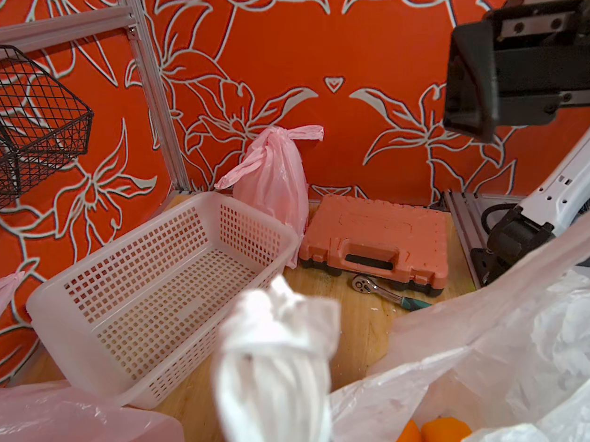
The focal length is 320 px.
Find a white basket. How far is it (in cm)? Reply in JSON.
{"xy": [129, 313], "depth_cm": 54.9}
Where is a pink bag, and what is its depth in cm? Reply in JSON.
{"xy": [266, 179], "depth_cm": 59.2}
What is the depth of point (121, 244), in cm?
53.8
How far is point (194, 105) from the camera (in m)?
0.798
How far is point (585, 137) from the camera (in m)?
0.456
